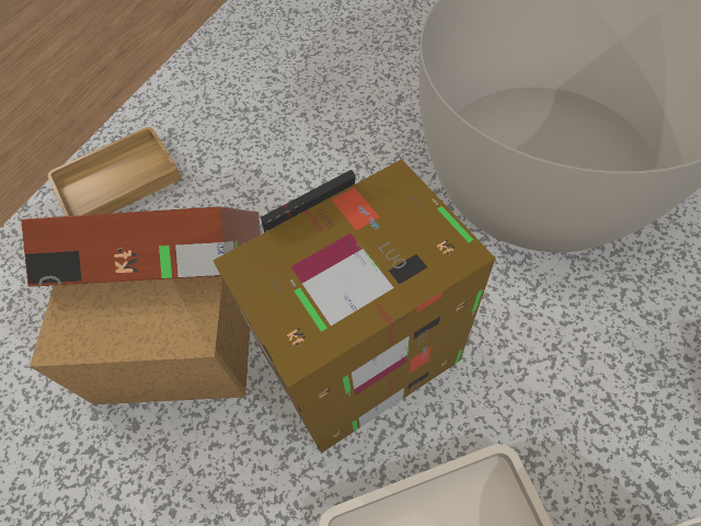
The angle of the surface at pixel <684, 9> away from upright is 3°.
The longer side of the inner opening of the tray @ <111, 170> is 0.079m.
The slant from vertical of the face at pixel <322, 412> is 0°.
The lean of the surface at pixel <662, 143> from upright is 21°.
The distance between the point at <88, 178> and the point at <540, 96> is 0.353m.
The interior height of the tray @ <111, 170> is 0.008m.
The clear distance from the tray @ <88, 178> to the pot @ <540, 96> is 0.182m.
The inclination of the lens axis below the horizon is 59°.
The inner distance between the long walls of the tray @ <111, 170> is 0.050m.
